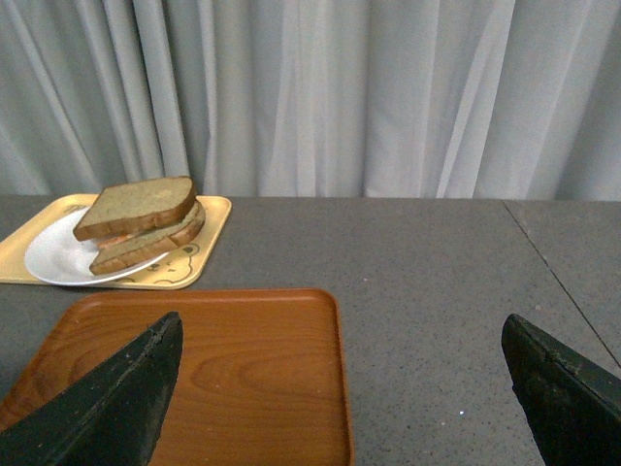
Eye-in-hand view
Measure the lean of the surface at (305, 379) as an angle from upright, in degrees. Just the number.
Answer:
90
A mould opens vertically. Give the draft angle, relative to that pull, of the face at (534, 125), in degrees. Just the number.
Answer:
4
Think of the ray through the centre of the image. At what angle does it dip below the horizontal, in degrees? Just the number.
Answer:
33
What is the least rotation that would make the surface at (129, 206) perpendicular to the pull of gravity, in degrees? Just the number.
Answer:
11
